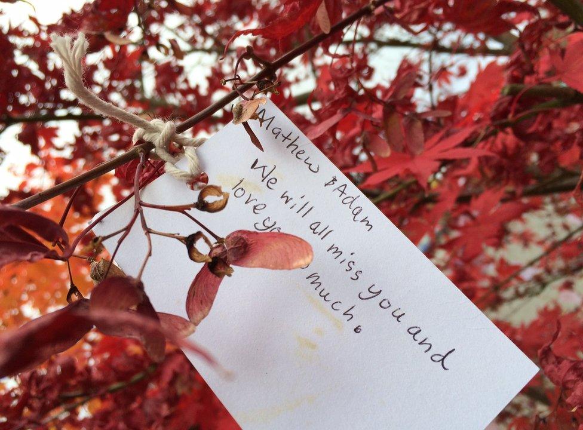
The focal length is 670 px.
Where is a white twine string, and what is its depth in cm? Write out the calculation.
Position in the image: (112, 110)
Edges: (51, 45), (199, 174)
Apparent span = sqrt((199 - 51)^2 + (174 - 45)^2) = 196 px
Actual span: about 4.4 cm
Distance = focal length * actual span / apparent span = 670 * 4.4 / 196 = 15.0 cm
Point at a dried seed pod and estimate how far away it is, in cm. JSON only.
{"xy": [102, 270], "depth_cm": 14.2}
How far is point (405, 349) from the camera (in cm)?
15.1
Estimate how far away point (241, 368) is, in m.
0.156
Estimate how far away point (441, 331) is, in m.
0.150
